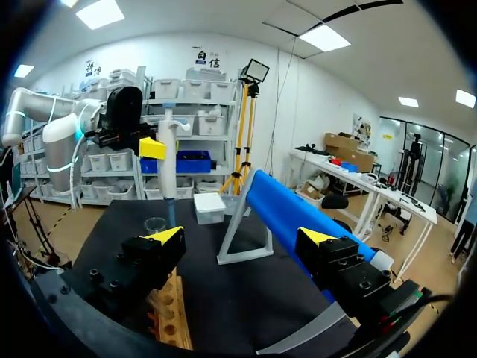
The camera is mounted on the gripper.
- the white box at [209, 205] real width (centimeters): 10.6
